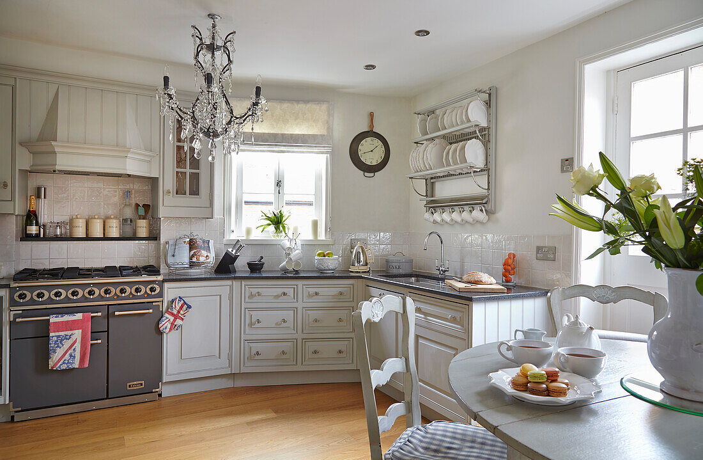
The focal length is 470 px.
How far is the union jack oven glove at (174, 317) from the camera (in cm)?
358.8
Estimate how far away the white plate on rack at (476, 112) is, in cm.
356.4
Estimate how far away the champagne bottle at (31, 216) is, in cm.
362.5
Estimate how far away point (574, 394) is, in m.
1.269
